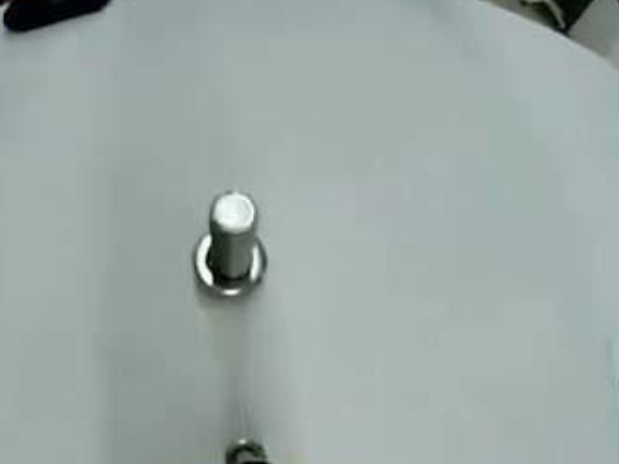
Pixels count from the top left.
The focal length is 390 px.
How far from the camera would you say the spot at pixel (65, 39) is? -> 25.9 centimeters.
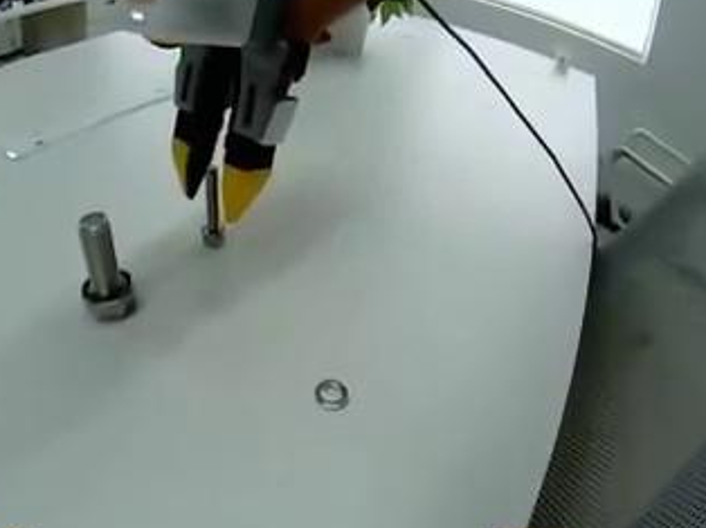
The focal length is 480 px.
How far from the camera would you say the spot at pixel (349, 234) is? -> 37.9 centimeters.
